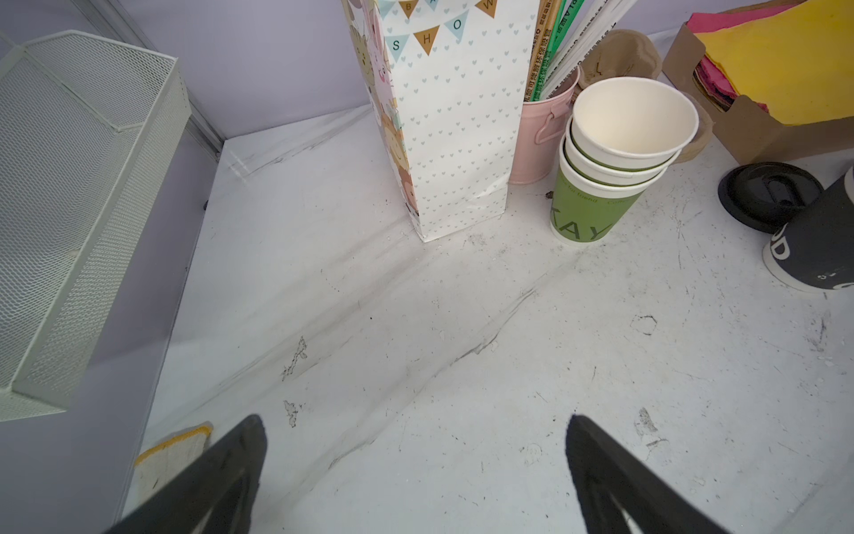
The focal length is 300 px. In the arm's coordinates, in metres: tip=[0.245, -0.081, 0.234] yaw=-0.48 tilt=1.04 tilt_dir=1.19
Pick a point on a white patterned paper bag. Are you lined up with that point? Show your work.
White patterned paper bag: at (443, 54)
Going straight down, the gripper lands at: (455, 456)
Offset right in the image ≈ 0.020 m (measured parallel to the ground, though from here the point appears left of the landing spot)
Offset up in the image ≈ 0.226 m
Image right, in the arm's axes = (cos(yaw), sin(yaw)) = (cos(-0.48), sin(-0.48)) = (0.887, -0.462)
Image up, in the arm's axes = (-sin(yaw), cos(yaw)) = (0.462, 0.887)
Move = offset right × image right + offset up × image up = 0.020 × (0.887, -0.462) + 0.226 × (0.462, 0.887) = (0.122, 0.191) m
Target = tip + move = (0.245, -0.081) + (0.122, 0.191) = (0.367, 0.110) m
Distance to move = √(0.122² + 0.191²) = 0.227 m
Lined up (within 0.02 m)? 0.227 ≥ 0.02, so no
